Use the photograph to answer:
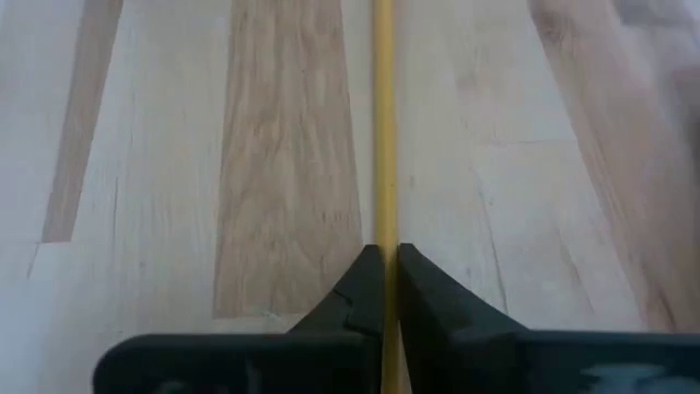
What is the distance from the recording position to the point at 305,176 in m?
0.104

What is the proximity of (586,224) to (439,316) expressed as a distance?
73 millimetres

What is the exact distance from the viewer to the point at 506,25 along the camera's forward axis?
13.5 cm

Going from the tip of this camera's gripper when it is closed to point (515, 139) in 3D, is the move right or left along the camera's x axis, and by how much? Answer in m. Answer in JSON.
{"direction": "right", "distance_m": 0.044}

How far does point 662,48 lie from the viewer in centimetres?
13.6

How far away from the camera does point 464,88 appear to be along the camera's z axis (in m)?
0.122

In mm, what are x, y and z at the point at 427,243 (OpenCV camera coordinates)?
(22, 13, 102)

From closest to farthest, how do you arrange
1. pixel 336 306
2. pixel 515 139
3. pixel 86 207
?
pixel 336 306, pixel 86 207, pixel 515 139

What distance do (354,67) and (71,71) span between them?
3.61 inches

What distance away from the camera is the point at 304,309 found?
0.092 metres

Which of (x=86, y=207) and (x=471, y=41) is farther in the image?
(x=471, y=41)

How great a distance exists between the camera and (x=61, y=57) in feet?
0.376

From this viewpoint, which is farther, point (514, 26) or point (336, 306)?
point (514, 26)

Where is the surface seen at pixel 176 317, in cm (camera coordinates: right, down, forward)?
(-4.3, 2.9, 8.8)

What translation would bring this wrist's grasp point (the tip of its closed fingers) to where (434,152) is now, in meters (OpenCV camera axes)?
(0.016, -0.033, 0.004)

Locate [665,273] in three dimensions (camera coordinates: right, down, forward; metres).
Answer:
(0.094, 0.022, 0.104)

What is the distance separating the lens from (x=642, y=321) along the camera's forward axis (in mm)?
99

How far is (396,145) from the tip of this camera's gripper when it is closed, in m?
0.036

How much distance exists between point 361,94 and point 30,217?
10.2 centimetres

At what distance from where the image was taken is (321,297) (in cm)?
9.3

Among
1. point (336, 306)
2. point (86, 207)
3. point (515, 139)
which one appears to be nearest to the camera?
point (336, 306)

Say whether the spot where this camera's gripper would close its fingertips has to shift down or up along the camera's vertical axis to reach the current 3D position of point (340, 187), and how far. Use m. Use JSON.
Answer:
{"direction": "up", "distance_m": 0.022}

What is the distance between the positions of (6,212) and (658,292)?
18.5cm

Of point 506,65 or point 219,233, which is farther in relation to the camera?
point 506,65

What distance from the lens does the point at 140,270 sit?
9.1 centimetres

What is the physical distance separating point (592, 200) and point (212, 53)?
0.437 feet

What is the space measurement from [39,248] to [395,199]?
0.097m
